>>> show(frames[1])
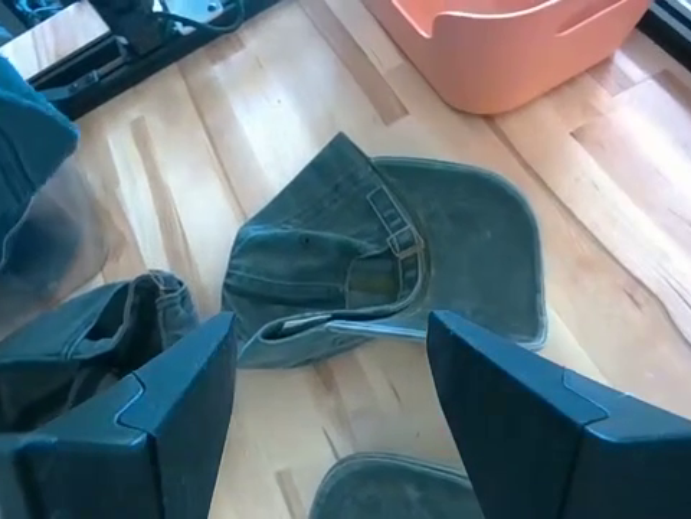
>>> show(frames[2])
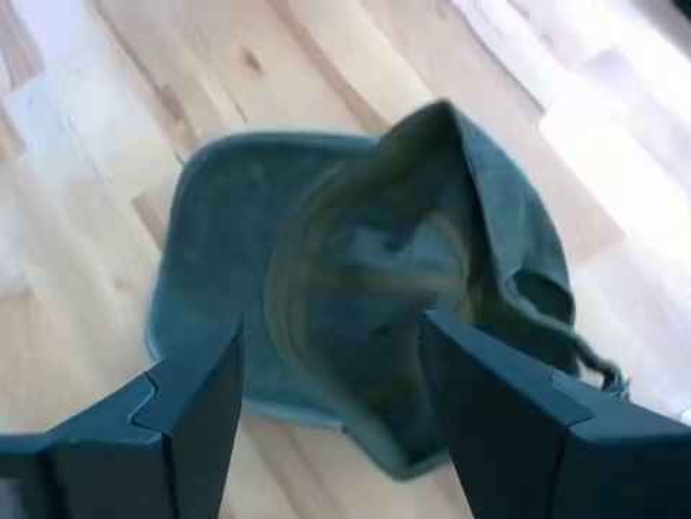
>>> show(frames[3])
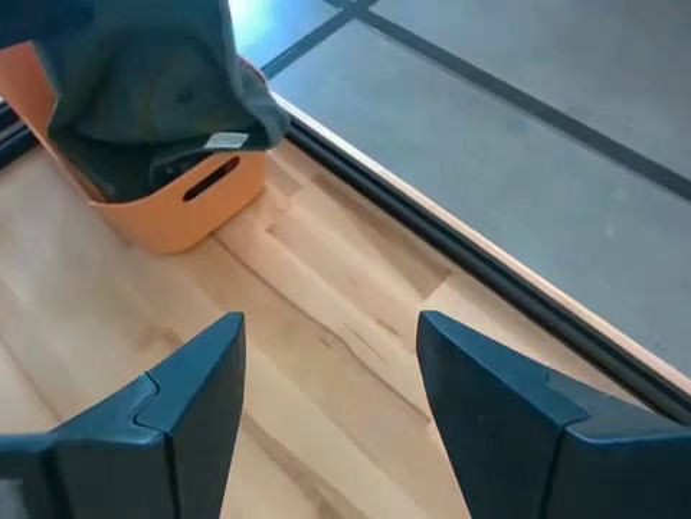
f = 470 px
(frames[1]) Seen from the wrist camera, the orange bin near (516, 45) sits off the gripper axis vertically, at 7.9 cm up.
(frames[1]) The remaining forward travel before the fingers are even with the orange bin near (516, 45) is 22.3 cm.
